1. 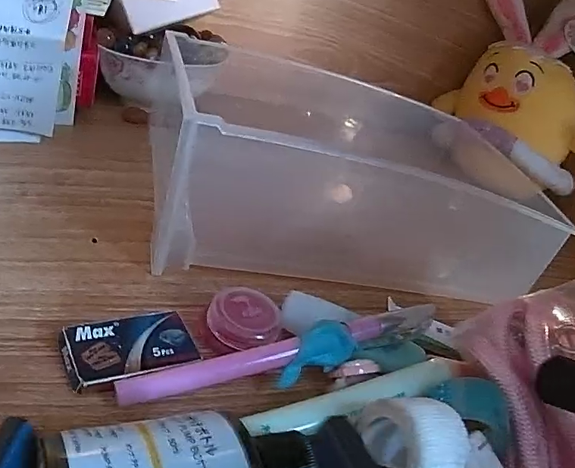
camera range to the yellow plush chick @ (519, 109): 17.1 inches
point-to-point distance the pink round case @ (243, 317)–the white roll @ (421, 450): 3.4 inches
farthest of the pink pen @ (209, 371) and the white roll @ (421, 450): the pink pen
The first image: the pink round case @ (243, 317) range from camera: 7.2 inches
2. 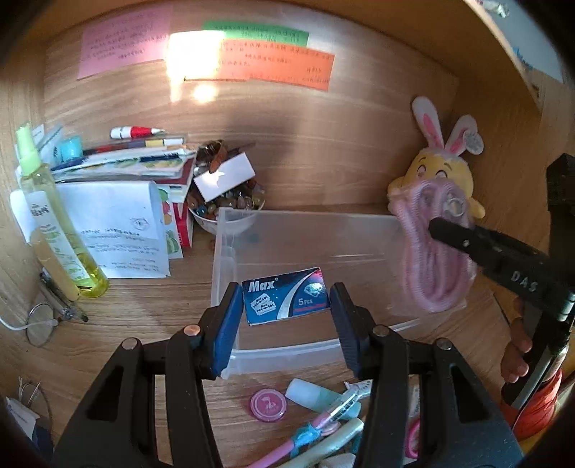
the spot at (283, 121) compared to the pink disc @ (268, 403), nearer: the pink disc @ (268, 403)
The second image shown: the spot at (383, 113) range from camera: 12.8 inches
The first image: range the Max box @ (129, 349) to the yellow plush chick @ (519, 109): 17.6 inches
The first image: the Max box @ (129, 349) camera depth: 6.2 inches
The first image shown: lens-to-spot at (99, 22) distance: 12.1 inches
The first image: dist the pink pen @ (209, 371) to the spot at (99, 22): 11.1 inches
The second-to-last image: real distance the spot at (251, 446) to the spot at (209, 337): 3.1 inches
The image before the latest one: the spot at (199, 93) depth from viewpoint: 12.3 inches
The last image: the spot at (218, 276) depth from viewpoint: 6.5 inches
